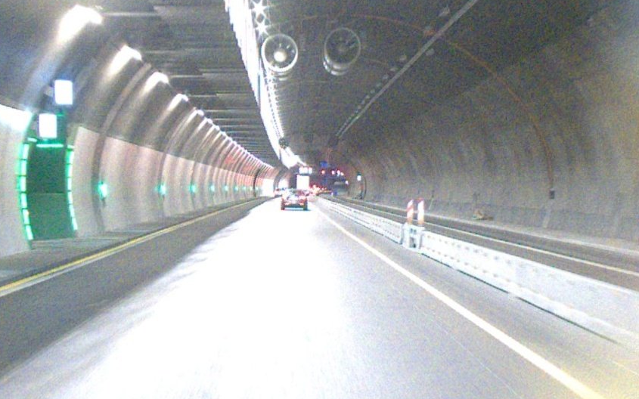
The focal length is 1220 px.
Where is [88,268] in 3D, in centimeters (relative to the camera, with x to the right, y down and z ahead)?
(-427, 122, 2260)

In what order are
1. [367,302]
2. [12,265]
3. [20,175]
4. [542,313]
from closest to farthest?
1. [542,313]
2. [367,302]
3. [12,265]
4. [20,175]

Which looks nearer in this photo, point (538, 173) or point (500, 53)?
point (500, 53)

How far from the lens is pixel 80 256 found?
25.6 metres

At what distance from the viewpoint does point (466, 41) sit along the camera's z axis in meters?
47.6

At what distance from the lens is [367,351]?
11.3m

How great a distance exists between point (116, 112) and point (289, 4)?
8.72m

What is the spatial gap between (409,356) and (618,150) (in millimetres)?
29776

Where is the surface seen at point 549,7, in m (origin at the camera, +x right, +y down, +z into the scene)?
(6.71, -5.35, 35.64)

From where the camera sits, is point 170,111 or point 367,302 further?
point 170,111

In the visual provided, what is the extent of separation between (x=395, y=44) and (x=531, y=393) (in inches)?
1879

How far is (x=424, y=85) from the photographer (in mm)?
65609

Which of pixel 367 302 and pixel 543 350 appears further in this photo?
pixel 367 302

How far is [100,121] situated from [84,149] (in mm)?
1581

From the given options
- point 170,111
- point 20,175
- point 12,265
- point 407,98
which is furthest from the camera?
point 407,98

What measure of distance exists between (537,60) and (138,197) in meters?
17.5

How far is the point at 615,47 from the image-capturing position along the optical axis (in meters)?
34.0

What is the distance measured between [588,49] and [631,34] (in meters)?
4.18

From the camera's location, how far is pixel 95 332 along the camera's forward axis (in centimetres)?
1250

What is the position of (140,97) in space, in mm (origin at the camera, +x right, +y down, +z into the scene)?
(-6181, -3372, 42127)

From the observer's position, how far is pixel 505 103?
2066 inches

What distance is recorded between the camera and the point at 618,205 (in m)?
39.4

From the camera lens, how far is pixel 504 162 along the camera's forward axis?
59943mm
